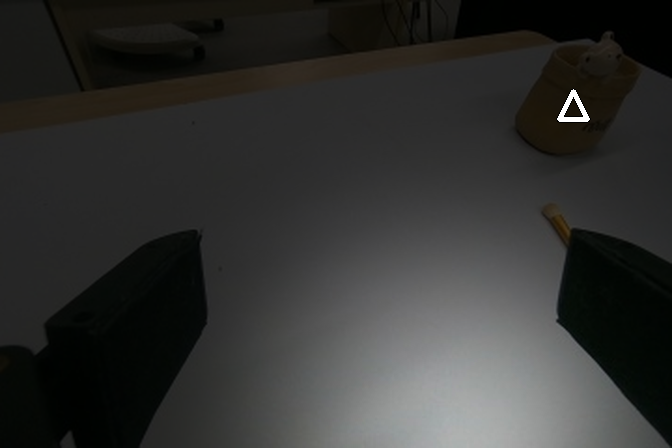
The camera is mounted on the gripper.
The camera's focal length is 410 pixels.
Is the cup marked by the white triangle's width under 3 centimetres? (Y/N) N
